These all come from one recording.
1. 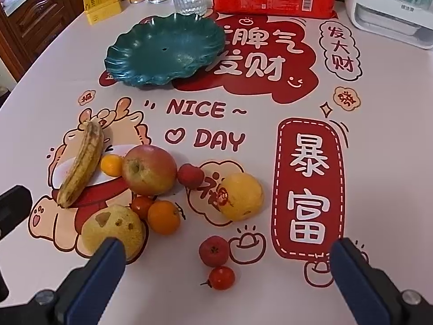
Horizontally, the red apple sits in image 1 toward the left.
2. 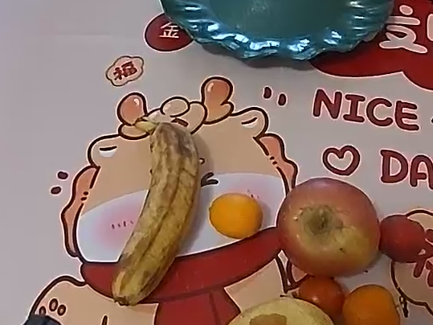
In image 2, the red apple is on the right.
